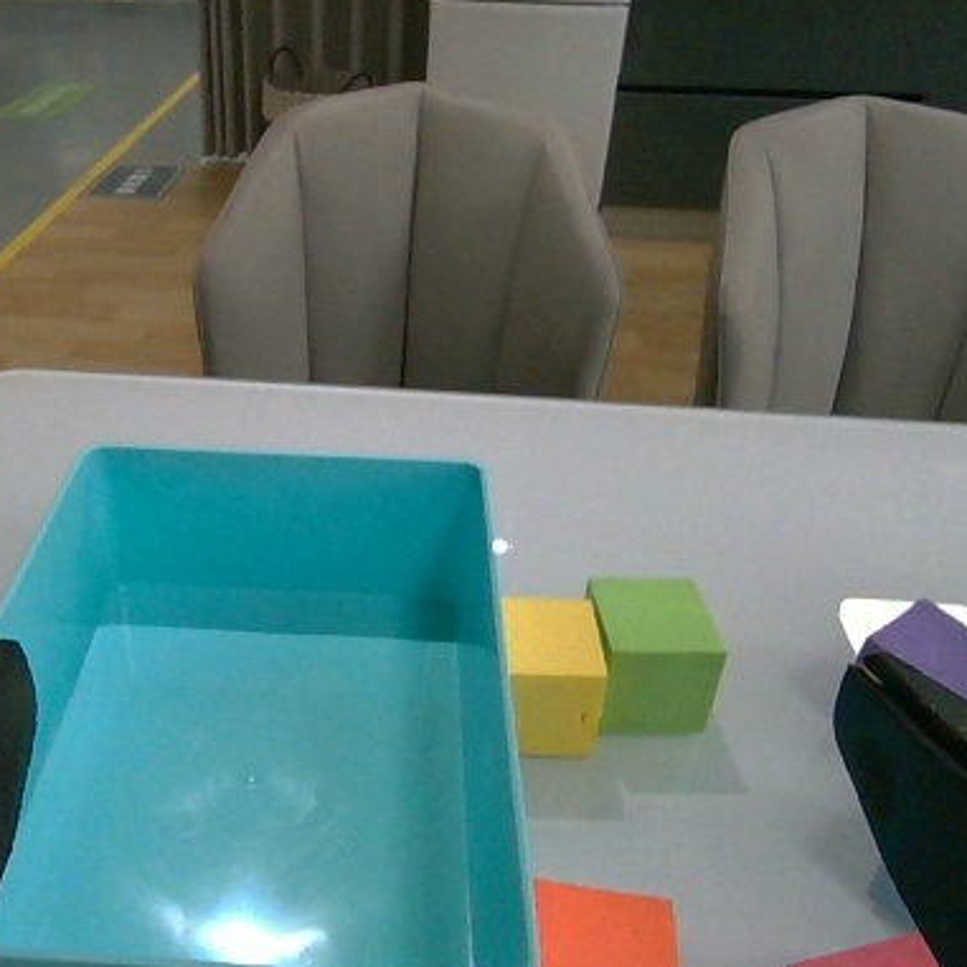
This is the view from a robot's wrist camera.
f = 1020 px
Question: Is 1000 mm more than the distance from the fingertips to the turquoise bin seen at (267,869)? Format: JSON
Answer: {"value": true}

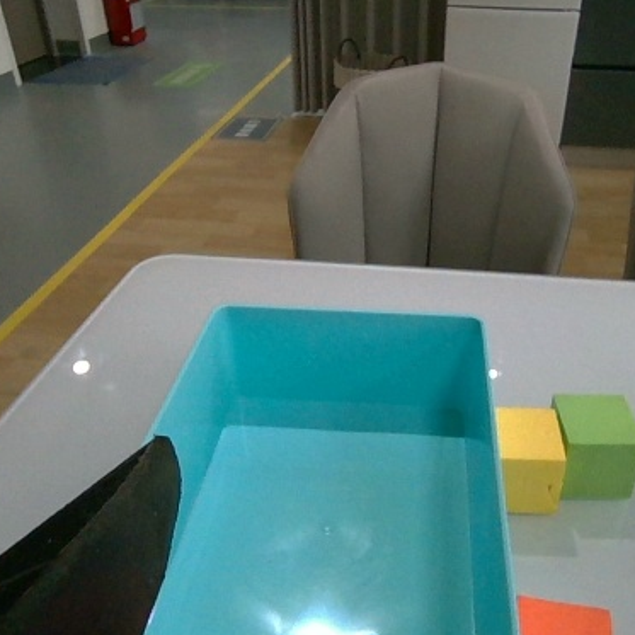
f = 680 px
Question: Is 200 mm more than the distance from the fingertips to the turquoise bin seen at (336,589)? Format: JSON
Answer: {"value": false}

